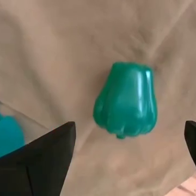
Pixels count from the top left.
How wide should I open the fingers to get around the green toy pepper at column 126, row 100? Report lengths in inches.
1.7 inches
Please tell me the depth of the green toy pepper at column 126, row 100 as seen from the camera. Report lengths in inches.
4.6 inches
